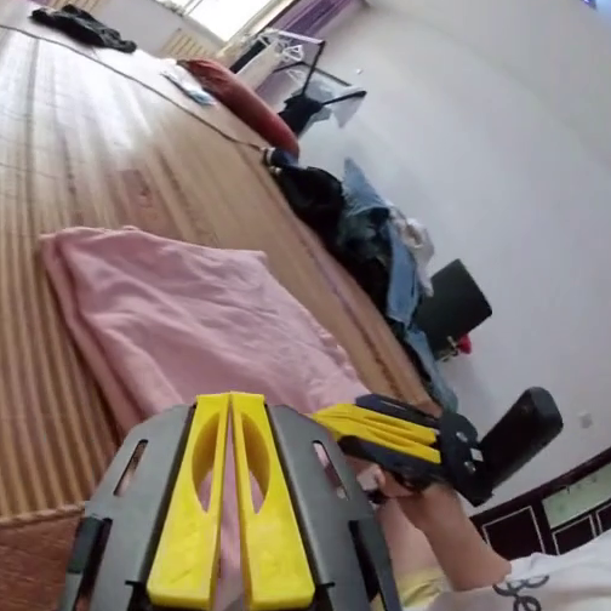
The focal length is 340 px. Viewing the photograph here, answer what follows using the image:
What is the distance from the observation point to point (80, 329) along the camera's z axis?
270 millimetres

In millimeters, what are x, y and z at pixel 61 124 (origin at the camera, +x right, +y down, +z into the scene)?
(-419, -374, 507)

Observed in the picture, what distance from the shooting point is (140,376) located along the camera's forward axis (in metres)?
0.280

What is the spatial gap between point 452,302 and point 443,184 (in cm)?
168.3

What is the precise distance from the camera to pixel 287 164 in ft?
4.647

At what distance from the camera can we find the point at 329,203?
1.331 metres

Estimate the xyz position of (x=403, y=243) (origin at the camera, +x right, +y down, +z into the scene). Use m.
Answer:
(0.414, -0.273, 1.472)

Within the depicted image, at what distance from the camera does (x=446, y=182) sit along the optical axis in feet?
12.372

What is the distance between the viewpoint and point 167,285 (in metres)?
0.400

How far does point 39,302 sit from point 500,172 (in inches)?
171.00

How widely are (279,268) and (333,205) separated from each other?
589mm

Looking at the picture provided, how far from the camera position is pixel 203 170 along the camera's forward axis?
89.4 centimetres

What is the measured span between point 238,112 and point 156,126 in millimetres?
1207

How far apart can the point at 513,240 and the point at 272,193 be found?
315.7 cm

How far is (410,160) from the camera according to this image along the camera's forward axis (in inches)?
157.02

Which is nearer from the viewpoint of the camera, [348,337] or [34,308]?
[34,308]

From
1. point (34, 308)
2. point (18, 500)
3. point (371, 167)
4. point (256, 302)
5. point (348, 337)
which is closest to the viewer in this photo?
point (18, 500)

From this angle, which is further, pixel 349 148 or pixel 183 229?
pixel 349 148

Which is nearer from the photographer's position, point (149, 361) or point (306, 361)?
point (149, 361)

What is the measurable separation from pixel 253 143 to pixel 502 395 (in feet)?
10.684

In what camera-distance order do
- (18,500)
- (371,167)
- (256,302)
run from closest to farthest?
(18,500) < (256,302) < (371,167)

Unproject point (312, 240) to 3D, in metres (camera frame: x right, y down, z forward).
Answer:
(0.027, -0.230, 1.236)

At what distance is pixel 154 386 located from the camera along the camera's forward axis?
286mm
